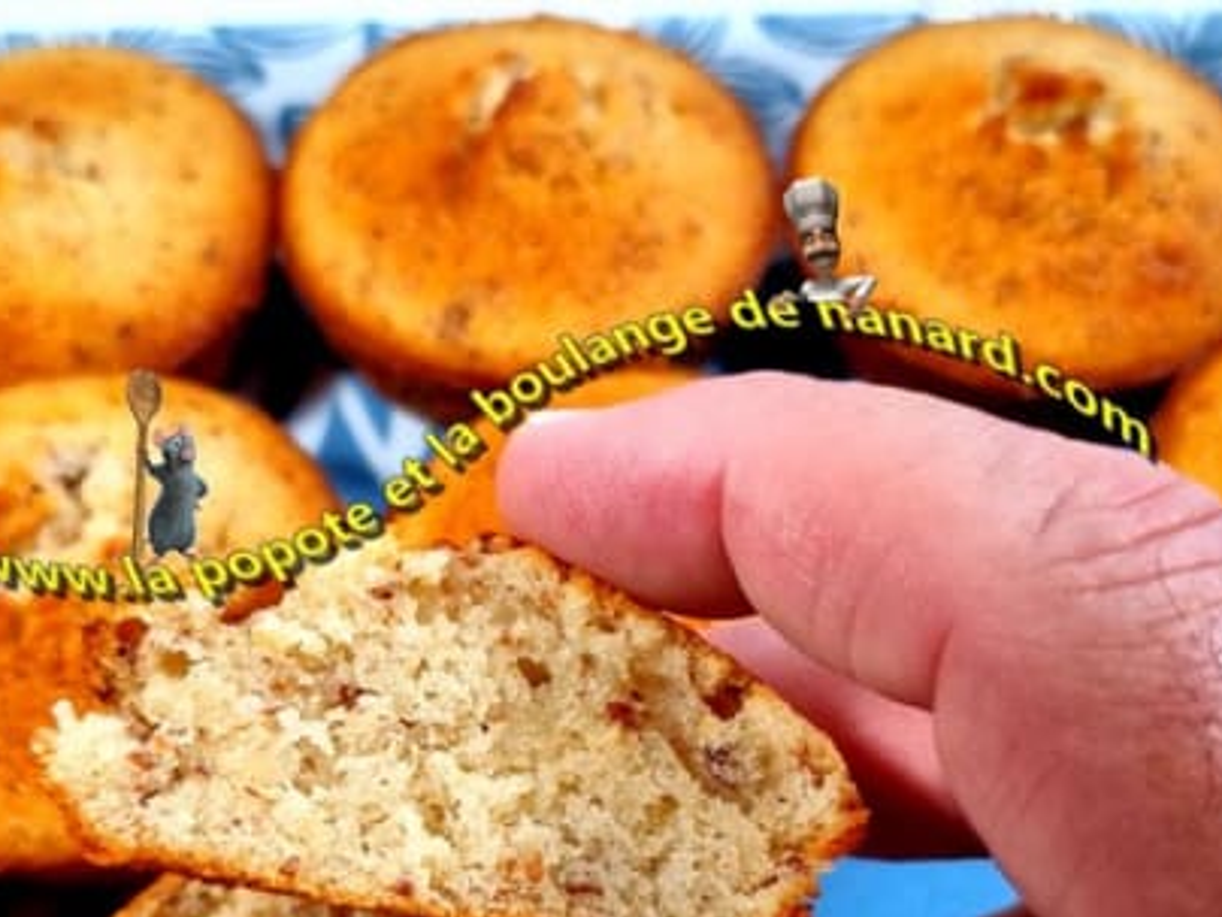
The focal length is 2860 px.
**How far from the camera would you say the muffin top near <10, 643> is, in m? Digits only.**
0.302

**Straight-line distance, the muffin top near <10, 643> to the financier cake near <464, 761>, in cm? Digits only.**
7.5

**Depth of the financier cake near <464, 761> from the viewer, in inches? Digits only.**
9.7

